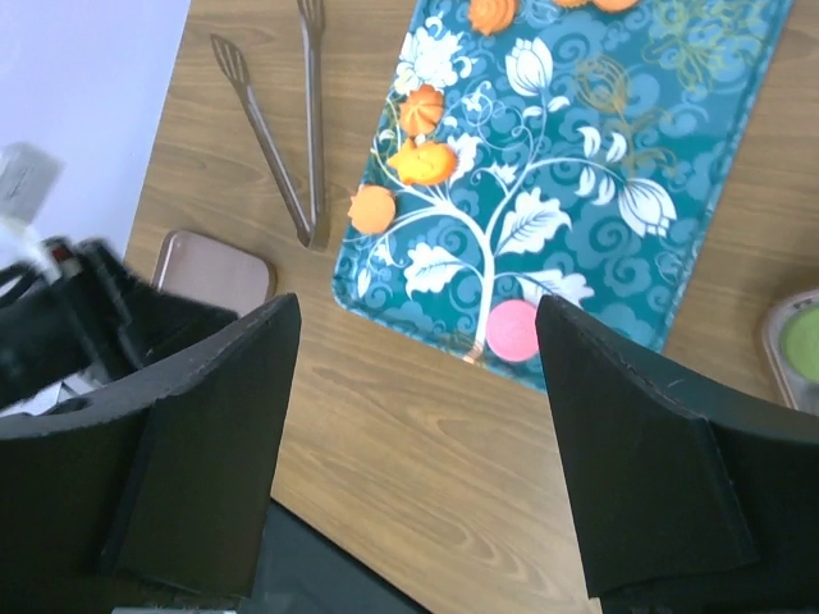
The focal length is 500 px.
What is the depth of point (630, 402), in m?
0.088
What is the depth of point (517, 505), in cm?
35.1
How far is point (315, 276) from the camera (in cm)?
47.1
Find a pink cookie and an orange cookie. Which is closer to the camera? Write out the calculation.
Pink cookie: at (515, 329), depth ≈ 35.7 cm
Orange cookie: at (371, 209), depth ≈ 42.1 cm
Comparison: 35.7 < 42.1
Closer to the camera: pink cookie
